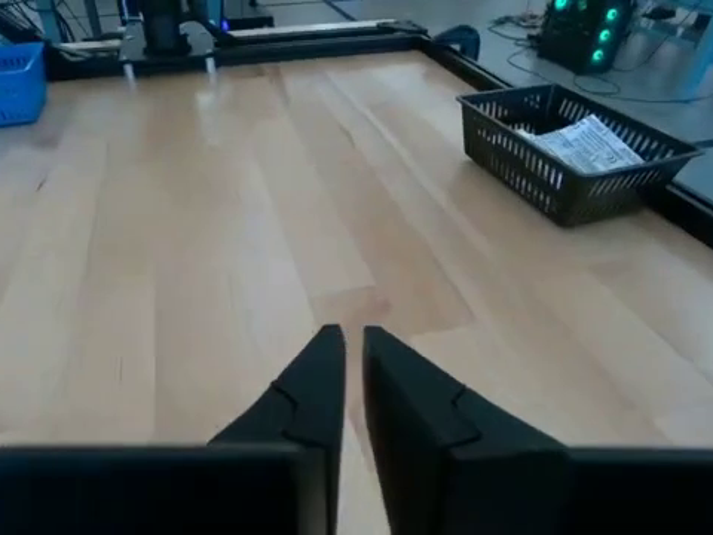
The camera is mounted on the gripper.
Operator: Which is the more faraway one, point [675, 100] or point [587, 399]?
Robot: Point [675, 100].
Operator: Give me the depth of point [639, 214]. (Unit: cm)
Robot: 39.3cm.
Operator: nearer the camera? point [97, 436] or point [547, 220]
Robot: Point [97, 436].
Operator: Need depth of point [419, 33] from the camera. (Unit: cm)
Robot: 73.3cm.
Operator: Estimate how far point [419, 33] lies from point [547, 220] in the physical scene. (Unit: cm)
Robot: 47.5cm.
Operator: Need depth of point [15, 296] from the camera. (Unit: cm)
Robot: 28.5cm.
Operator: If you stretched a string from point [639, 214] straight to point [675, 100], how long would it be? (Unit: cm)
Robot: 321.5cm.
